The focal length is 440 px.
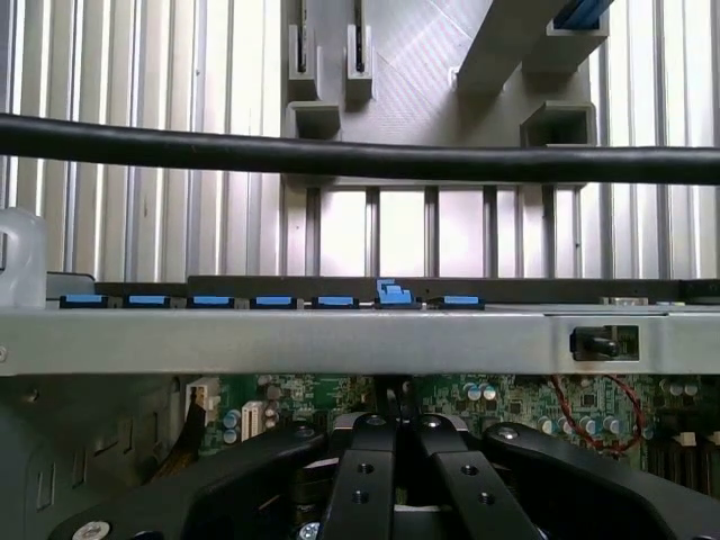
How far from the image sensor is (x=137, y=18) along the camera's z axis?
29.4 cm

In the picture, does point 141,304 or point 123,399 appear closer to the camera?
point 141,304

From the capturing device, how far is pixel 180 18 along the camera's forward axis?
0.969 ft

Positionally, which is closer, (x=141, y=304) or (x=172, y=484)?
(x=172, y=484)

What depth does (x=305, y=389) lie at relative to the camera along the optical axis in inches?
10.58

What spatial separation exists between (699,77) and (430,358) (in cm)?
33.0

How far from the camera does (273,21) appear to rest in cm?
29.6

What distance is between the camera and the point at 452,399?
26.9 cm

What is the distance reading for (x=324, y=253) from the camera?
0.954ft

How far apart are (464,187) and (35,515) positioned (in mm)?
271

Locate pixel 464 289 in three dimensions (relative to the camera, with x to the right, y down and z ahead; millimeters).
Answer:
(65, 9, 276)

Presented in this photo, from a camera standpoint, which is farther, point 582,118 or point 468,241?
point 468,241

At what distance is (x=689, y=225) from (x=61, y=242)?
1.373 feet

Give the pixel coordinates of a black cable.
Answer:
(360, 161)

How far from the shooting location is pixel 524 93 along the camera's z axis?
294 millimetres

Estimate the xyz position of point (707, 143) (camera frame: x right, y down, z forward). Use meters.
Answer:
(0.243, -0.092, 0.306)

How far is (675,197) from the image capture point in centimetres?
30.1

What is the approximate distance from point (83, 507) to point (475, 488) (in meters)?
0.163
